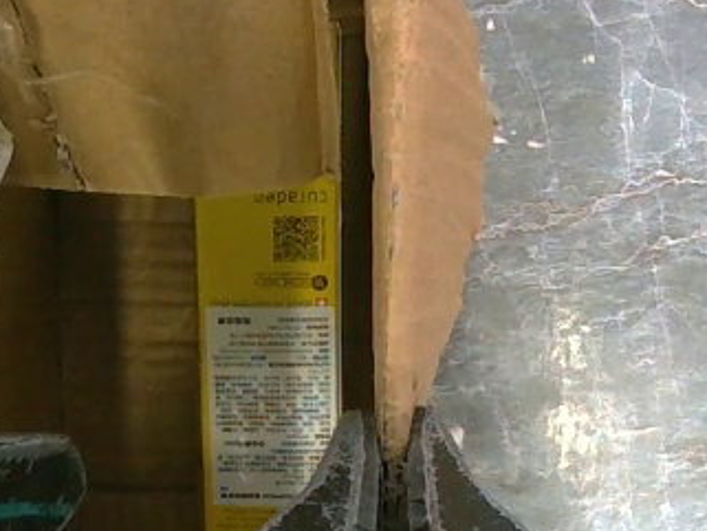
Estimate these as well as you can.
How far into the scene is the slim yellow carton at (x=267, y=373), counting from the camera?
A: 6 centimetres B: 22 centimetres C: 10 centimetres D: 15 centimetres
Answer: B
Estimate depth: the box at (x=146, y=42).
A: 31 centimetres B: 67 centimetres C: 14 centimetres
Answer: C
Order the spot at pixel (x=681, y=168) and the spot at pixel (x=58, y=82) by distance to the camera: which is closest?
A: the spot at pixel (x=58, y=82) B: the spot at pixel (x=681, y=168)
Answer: A
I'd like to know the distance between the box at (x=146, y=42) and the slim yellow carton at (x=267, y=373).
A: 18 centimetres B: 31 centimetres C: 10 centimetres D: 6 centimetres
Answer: C
